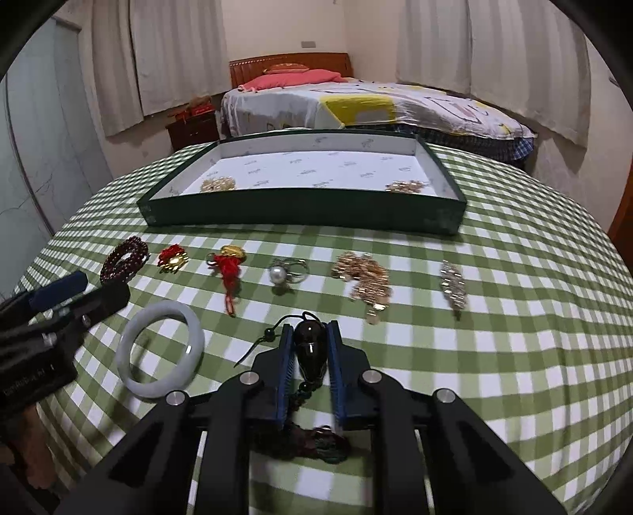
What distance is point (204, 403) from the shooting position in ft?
0.227

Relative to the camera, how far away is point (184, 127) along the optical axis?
5.406ft

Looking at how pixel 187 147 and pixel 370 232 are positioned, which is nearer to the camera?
pixel 370 232

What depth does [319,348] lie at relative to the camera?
115 millimetres

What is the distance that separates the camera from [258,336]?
0.135 meters

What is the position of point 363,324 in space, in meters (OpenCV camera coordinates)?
(0.031, 0.030, 0.135)

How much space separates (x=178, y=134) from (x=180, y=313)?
2.225 meters

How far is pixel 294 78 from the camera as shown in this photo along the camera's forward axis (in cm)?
161.3

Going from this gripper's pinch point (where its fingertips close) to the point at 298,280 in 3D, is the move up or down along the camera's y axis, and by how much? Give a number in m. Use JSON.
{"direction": "up", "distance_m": 0.030}

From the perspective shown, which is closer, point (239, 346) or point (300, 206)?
point (239, 346)

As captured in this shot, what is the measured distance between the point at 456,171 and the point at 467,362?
0.954 ft

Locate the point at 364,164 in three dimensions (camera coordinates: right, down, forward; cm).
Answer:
(7.4, -14.1, 29.4)

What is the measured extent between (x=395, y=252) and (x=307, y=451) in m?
0.144

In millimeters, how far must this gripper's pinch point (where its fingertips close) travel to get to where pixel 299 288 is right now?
39

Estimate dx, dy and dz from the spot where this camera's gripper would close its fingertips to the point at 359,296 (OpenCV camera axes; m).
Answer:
(0.030, -0.021, 0.020)

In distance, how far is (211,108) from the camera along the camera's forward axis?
5.525ft

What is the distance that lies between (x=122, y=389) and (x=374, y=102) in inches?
28.27

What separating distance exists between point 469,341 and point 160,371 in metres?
0.187

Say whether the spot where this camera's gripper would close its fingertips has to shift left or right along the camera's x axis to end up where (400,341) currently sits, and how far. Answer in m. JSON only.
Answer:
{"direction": "right", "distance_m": 0.050}

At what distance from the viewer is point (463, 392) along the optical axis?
96 millimetres

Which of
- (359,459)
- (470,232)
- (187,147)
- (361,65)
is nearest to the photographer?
(359,459)

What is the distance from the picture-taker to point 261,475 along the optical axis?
0.080 metres

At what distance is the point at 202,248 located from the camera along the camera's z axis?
19.8 cm

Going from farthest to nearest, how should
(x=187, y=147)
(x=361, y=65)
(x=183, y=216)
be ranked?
(x=361, y=65) > (x=187, y=147) > (x=183, y=216)

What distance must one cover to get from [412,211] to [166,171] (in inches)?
17.88

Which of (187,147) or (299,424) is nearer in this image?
(299,424)

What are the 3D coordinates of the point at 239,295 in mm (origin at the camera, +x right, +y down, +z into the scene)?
(-46, 16, 158)
